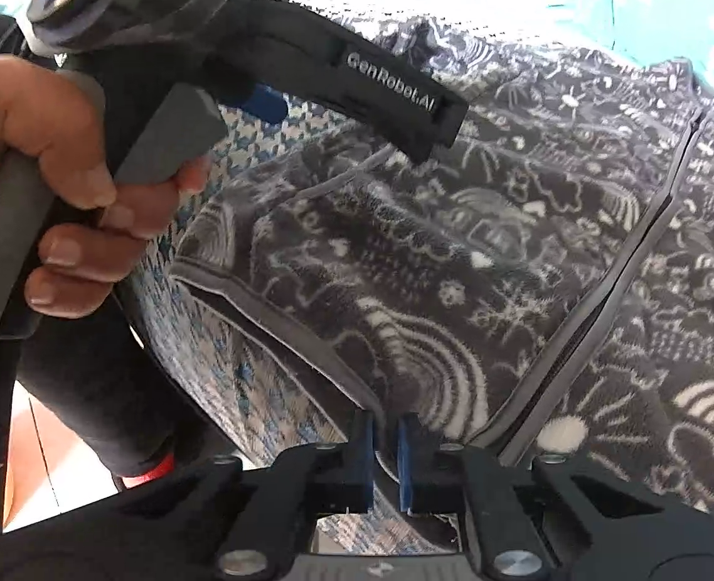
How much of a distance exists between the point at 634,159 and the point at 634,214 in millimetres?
82

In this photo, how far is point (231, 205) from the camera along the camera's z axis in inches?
8.25

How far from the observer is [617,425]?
14.9 centimetres

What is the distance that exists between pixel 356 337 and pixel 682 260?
0.192 m

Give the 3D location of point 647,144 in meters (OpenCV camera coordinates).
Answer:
(0.236, -0.123, 0.317)

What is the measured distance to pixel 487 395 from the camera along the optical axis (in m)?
0.159

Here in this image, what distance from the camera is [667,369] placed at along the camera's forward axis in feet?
0.538

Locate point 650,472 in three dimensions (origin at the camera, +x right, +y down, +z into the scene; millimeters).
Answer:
(107, 65, 138)

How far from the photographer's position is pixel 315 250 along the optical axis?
19.6cm

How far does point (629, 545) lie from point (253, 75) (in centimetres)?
15.9

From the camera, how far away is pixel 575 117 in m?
0.336

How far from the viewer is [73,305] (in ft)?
0.443

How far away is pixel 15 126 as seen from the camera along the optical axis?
0.100 m

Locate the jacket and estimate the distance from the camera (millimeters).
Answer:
(563, 281), 194 millimeters

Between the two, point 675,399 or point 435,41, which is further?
point 435,41

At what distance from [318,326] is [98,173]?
97mm

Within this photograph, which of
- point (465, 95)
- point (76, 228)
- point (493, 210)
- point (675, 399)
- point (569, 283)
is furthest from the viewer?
point (465, 95)

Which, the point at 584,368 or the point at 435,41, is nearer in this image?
the point at 584,368
